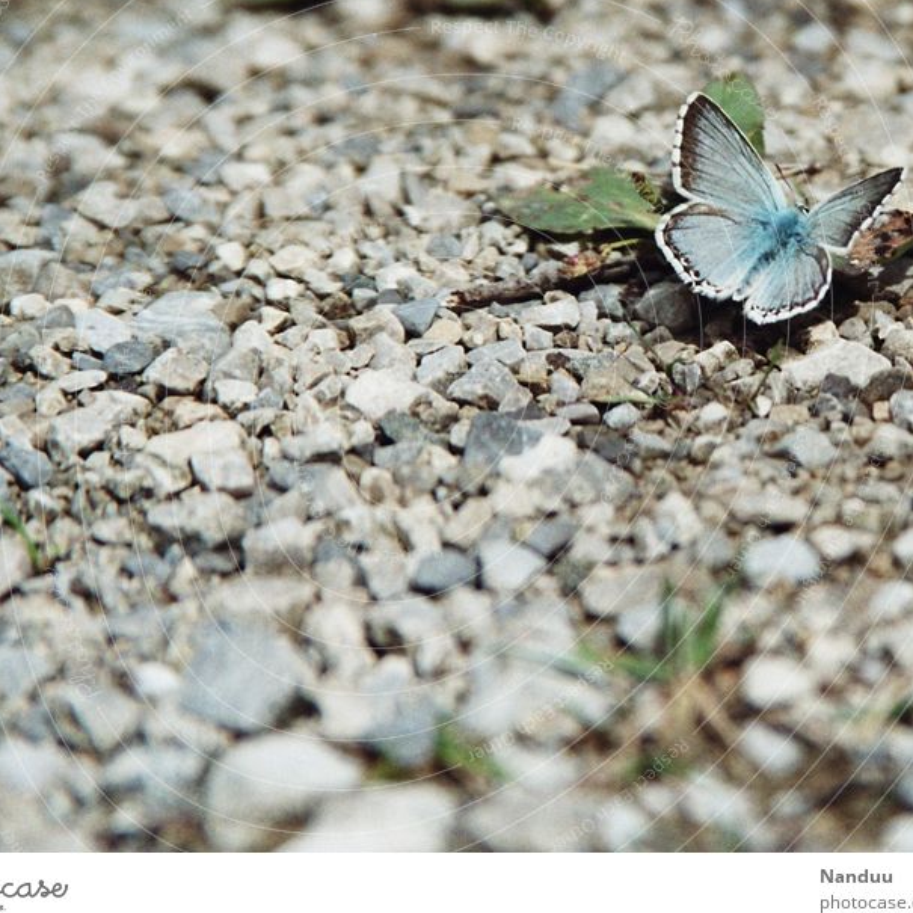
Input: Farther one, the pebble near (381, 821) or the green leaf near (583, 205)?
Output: The green leaf, I'd say.
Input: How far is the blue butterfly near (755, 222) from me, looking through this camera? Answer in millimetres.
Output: It's roughly 252 millimetres from the lens.
